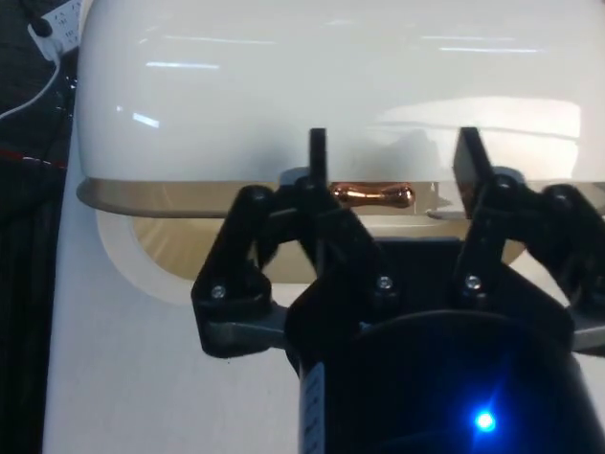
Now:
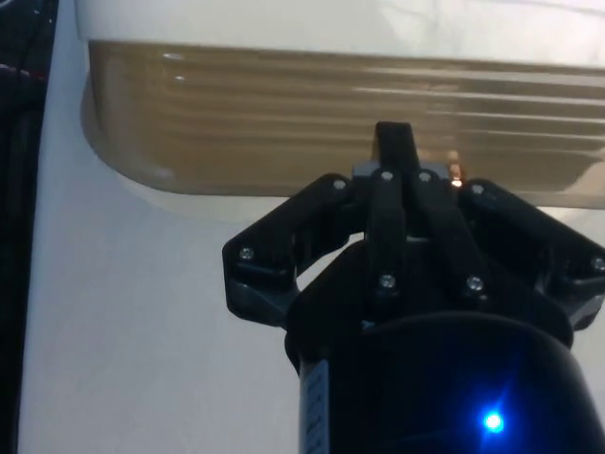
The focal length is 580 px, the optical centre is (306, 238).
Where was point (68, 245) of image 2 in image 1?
[81, 328]
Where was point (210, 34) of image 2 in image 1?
[181, 173]
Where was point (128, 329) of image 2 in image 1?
[136, 403]
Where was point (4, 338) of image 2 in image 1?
[25, 414]
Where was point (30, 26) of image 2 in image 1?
[52, 121]
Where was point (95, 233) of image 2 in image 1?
[105, 316]
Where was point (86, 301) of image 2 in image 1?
[98, 378]
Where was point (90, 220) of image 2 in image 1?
[101, 305]
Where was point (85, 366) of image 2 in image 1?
[97, 440]
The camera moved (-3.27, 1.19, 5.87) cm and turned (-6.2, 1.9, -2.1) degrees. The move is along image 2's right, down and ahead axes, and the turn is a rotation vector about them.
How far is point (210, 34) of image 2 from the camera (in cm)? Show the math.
Same point in image 1: (181, 173)
Lens distortion: small
With the camera's turn undone = (181, 173) rotated by (6.2, -1.9, 2.1) degrees = (162, 103)
Disparity in y = 103 − 34 = 69 px
Pixels from centre = 103 − 238 = -135 px
Depth = (focal length × move down − pixels from centre × move ahead) ÷ disparity = (580 × 1.19 − (-135) × 5.87) ÷ 69 = (690.2 − (-792.45)) ÷ 69 = 1482.65 ÷ 69 = 21.5 cm
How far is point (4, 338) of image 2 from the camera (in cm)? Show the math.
Same point in image 1: (25, 414)
Lens distortion: small
With the camera's turn undone = (25, 414) rotated by (6.2, -1.9, 2.1) degrees = (3, 339)
Disparity in x = 3 − 4 = -1 px, too small to triangulate
Depth by eye ≈ 137.1 cm
